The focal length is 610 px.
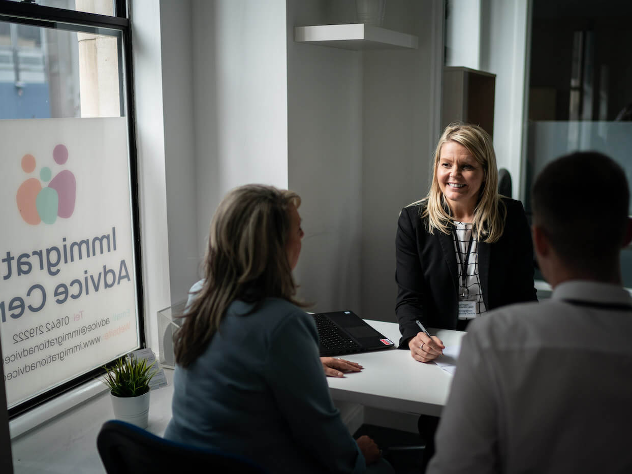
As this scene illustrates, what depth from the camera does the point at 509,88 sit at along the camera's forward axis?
2.76 meters

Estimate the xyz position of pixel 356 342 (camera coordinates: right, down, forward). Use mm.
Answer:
(141, 361, 2078)

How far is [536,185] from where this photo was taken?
97 centimetres

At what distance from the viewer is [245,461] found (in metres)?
1.12

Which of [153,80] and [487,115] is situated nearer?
[153,80]

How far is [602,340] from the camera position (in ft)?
2.85

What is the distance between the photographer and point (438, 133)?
2.89 metres

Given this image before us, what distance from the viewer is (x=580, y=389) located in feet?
2.82

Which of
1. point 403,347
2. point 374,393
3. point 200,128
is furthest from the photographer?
point 200,128

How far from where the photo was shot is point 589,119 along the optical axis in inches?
104

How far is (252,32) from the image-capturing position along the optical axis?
2.35m

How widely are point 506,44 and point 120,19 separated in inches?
65.8

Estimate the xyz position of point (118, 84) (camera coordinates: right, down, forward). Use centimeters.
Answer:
(-75, -58, 230)

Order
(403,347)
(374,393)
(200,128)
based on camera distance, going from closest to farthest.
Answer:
(374,393), (403,347), (200,128)

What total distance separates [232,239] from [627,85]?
2.00 meters

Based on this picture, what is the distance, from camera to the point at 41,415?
202cm

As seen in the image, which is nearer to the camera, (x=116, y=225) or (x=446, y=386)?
(x=446, y=386)

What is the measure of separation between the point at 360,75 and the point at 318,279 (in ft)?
3.36

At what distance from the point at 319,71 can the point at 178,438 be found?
5.61 feet

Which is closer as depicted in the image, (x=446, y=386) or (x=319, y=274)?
(x=446, y=386)

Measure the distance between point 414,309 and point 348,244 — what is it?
2.56 feet

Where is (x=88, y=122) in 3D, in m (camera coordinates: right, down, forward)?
(-0.81, -0.41, 2.16)

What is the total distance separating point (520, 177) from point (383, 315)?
3.13 ft
